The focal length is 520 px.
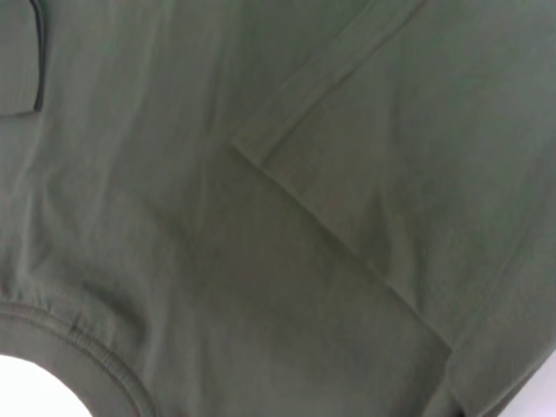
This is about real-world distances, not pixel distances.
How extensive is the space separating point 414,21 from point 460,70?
32 mm

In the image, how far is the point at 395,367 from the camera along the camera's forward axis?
21.4 centimetres

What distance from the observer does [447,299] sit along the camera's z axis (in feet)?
0.692

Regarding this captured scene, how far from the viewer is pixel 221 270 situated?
0.252 m

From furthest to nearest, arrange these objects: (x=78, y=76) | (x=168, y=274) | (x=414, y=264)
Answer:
(x=78, y=76)
(x=168, y=274)
(x=414, y=264)

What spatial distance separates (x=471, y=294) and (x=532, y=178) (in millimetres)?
51

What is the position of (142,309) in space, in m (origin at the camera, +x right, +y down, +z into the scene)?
(-0.070, 0.050, 0.263)

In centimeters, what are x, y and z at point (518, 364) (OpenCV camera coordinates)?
(8.7, 5.7, 19.7)

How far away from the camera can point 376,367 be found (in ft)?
0.711

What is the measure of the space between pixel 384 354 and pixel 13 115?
26.2 centimetres

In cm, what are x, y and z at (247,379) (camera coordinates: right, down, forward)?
(-1.6, 7.6, 23.6)

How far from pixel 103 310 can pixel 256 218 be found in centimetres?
9.5

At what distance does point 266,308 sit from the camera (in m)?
0.239

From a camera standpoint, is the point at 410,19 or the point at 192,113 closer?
the point at 410,19

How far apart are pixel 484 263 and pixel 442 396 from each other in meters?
0.054

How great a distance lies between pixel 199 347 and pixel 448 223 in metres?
0.126

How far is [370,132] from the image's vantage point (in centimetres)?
23.7

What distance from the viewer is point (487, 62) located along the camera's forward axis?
22.4 cm

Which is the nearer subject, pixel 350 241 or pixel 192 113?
pixel 350 241

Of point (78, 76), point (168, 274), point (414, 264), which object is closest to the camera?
point (414, 264)

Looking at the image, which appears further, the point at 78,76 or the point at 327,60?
the point at 78,76

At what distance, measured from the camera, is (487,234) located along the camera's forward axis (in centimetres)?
21.1

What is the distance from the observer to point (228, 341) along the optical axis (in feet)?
0.796
